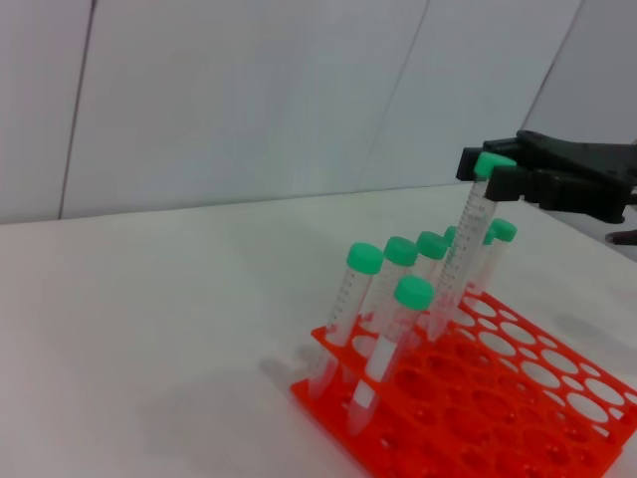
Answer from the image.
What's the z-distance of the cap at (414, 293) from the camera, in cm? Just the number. 33.1
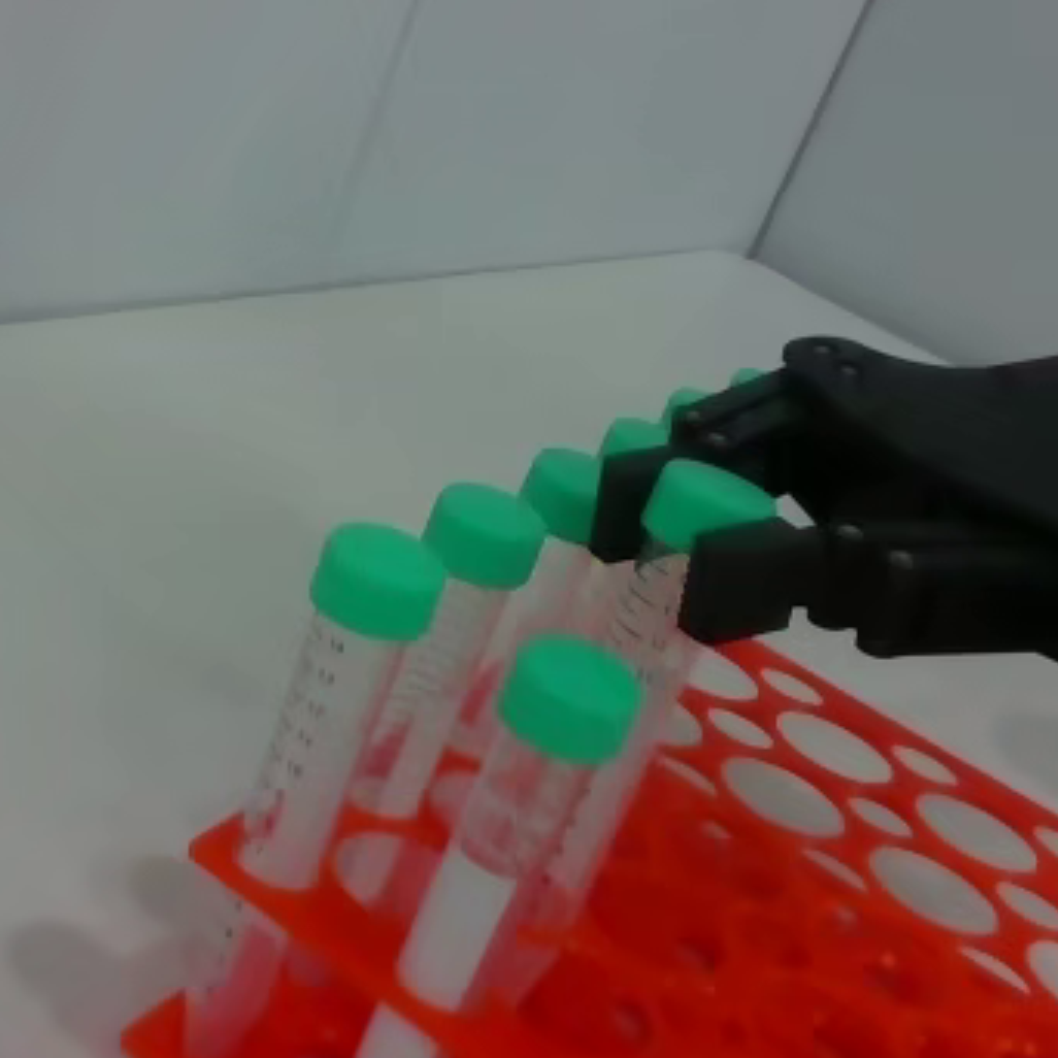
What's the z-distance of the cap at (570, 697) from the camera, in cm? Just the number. 29.2
